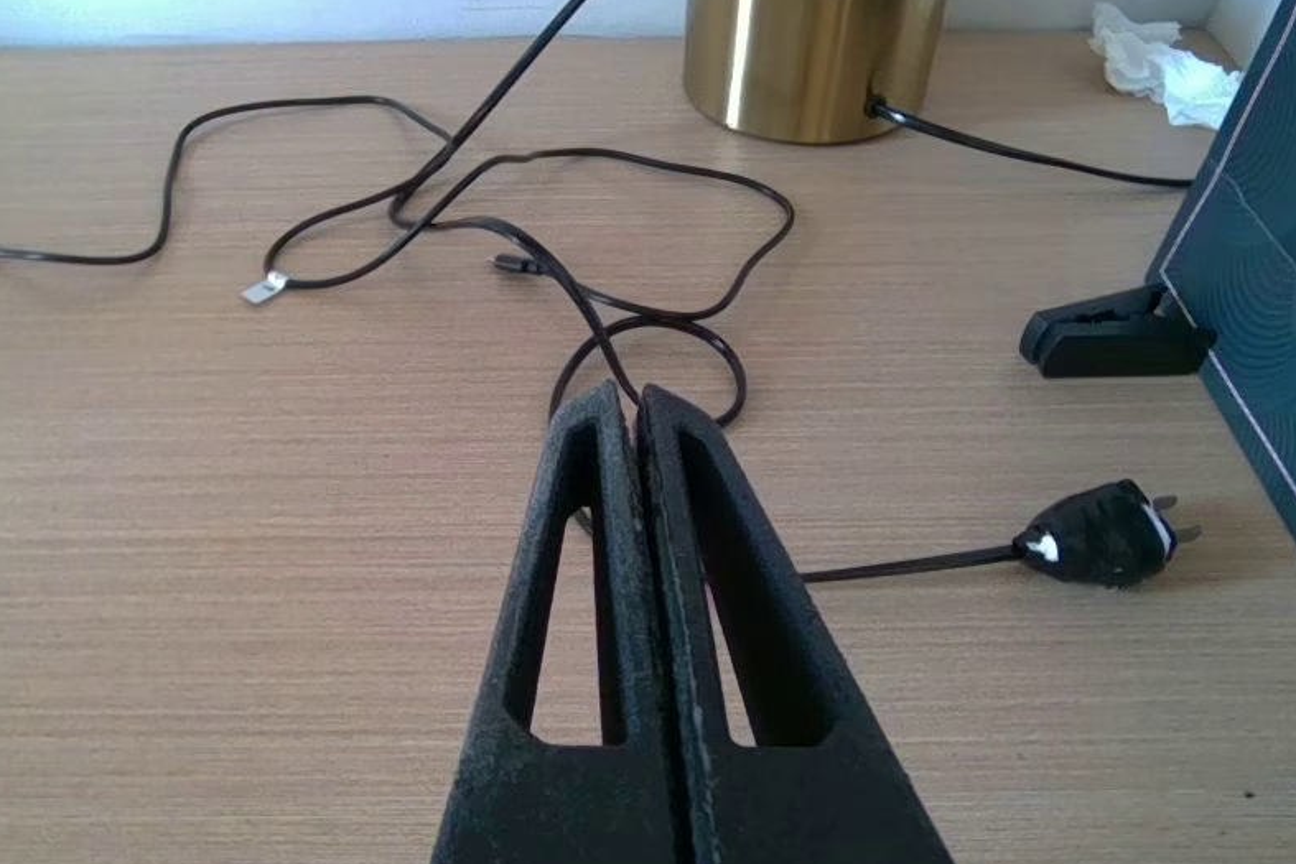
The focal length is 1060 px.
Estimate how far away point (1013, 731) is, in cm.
29.6
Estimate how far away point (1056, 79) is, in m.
0.528
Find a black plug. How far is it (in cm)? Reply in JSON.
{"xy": [1097, 540], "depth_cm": 32.2}
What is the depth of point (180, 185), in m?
0.483
